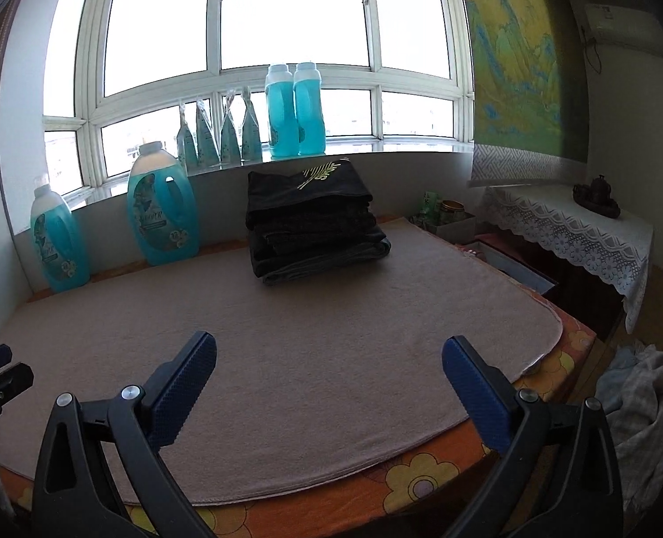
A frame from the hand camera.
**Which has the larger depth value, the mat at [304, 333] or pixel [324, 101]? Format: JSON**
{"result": "pixel [324, 101]"}

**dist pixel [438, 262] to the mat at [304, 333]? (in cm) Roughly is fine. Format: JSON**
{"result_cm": 31}

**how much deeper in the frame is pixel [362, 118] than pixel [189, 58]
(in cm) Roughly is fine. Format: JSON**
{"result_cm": 52}

